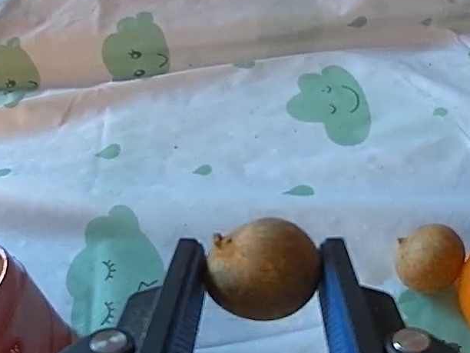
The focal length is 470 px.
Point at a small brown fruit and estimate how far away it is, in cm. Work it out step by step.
Location: (263, 272)
Edges: (207, 269), (319, 269)
Span in pixels = 319 − 207 = 112 px
Real span ≈ 2.6 cm
Depth = focal length × real span ÷ span in pixels = 470 × 2.6 ÷ 112 = 10.9 cm
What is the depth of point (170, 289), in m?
0.094
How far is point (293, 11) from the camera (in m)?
0.302
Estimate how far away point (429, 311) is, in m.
0.151
